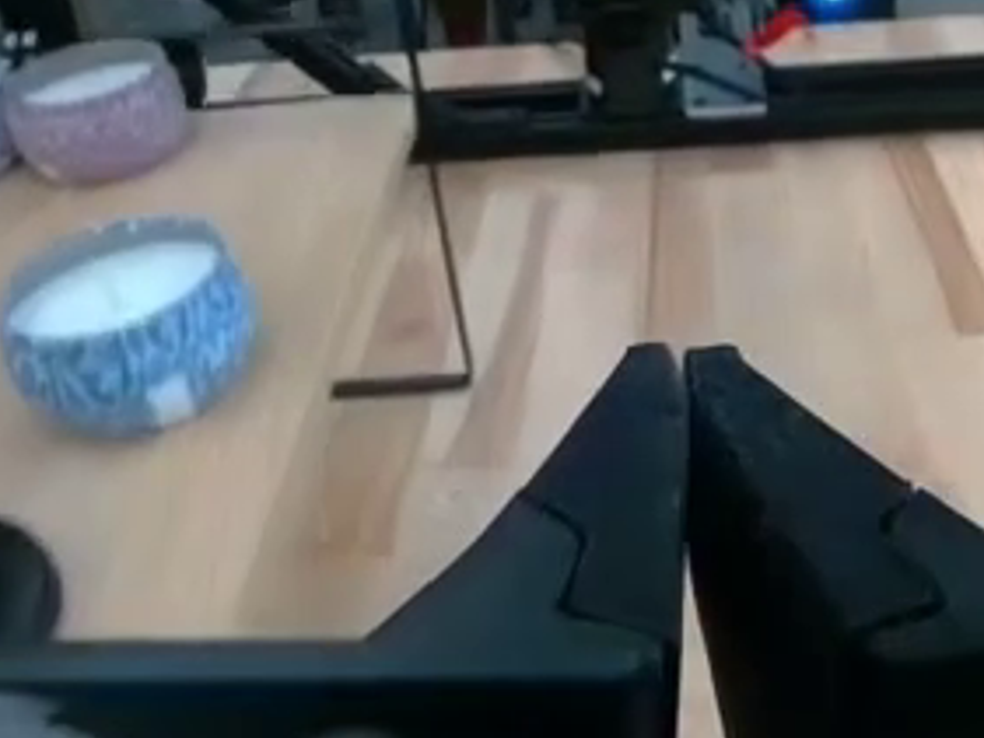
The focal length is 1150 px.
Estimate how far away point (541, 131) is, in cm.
71.6
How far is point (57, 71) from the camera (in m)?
0.427
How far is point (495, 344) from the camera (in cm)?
55.6
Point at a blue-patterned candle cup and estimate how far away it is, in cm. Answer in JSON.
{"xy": [127, 313], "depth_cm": 27.8}
